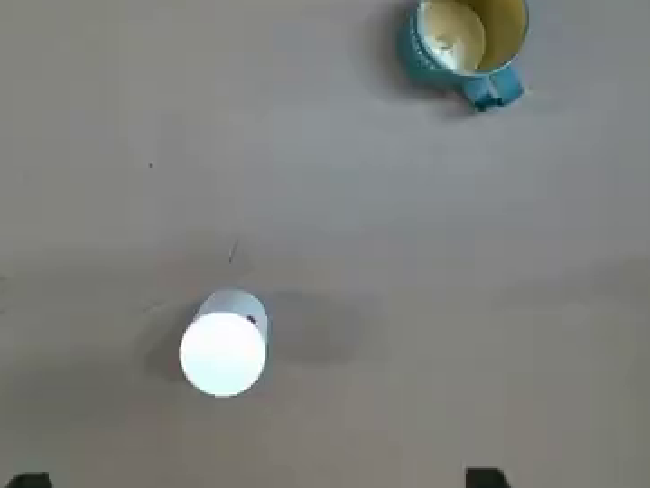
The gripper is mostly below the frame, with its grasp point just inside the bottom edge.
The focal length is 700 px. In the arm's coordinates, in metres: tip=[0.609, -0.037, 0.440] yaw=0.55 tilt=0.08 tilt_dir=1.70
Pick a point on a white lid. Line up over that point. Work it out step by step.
White lid: pixel (222, 347)
Going straight down, the gripper lands at: (279, 273)
Error right in the picture ≈ -0.037 m
Error up in the picture ≈ -0.038 m
Picture right, in the arm's axes = (cos(yaw), sin(yaw)) = (cos(0.55), sin(0.55)) = (0.853, 0.523)
Picture up, in the arm's axes = (-sin(yaw), cos(yaw)) = (-0.523, 0.853)
Move = error right × picture right + error up × picture up = -0.037 × (0.853, 0.523) + (-0.038) × (-0.523, 0.853) = (-0.012, -0.052) m
Target = tip + move = (0.609, -0.037) + (-0.012, -0.052) = (0.597, -0.089) m
Distance to move = √((-0.012)² + (-0.052)²) = 0.053 m
Already lined up (within 0.02 m)? 0.053 ≥ 0.02, so no
